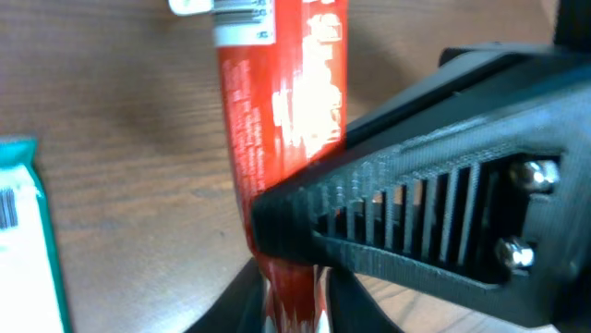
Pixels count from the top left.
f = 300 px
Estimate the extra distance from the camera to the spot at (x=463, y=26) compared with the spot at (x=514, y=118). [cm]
46.8

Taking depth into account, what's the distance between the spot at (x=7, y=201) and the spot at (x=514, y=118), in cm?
29.8

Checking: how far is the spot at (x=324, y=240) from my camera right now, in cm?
7.7

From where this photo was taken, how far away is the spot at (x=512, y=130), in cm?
6.3

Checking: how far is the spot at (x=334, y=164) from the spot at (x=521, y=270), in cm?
5.5

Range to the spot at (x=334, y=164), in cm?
7.2

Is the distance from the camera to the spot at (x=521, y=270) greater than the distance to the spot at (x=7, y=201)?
No

